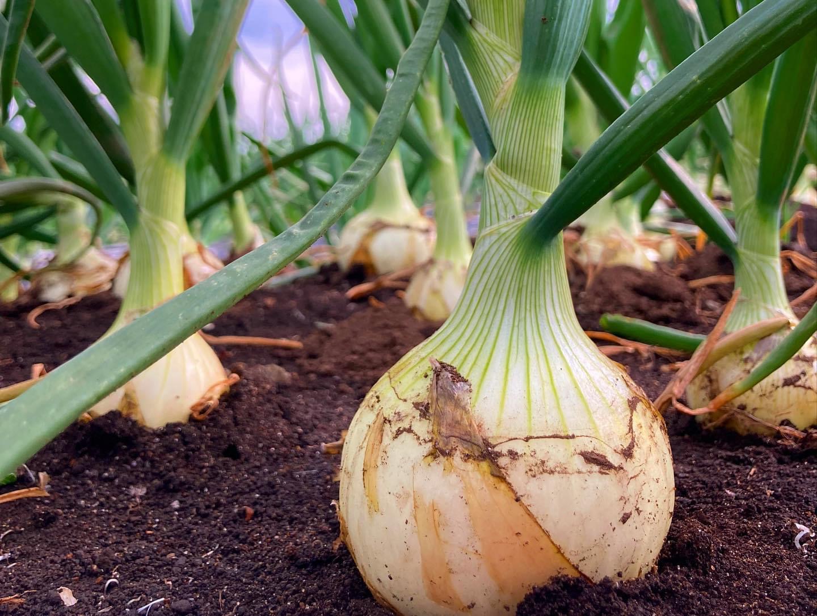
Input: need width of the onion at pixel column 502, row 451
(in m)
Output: 0.094 m
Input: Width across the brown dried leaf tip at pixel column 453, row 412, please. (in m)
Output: 0.011 m
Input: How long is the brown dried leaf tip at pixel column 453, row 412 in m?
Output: 0.029 m
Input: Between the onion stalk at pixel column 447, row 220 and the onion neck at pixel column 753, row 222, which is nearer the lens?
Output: The onion neck
